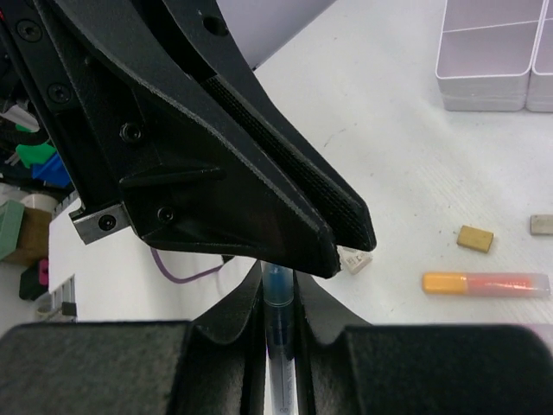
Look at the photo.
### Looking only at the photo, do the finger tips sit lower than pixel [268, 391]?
no

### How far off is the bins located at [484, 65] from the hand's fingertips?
approx 15.0 inches

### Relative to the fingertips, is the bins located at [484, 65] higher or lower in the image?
higher

